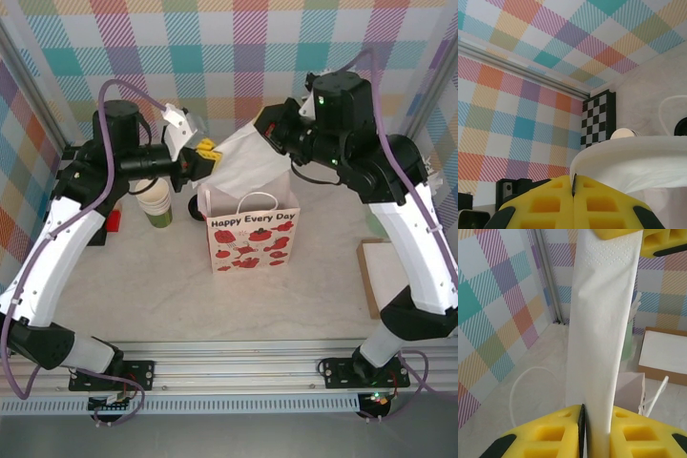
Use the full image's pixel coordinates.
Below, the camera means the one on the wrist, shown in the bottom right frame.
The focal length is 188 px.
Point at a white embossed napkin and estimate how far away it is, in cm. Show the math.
Position in the image: (602, 324)
Endpoints: (589, 425), (609, 239)
Span in the image = √((609 − 589)² + (425 − 239)²) = 187 px
Real span ≈ 8.4 cm
Distance = focal length × real span ÷ span in the image = 188 × 8.4 ÷ 187 = 8.4 cm
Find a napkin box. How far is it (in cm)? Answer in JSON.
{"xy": [674, 354], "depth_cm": 62.7}
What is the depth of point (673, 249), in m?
0.112
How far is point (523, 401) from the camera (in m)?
0.599
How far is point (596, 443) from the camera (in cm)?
7.6
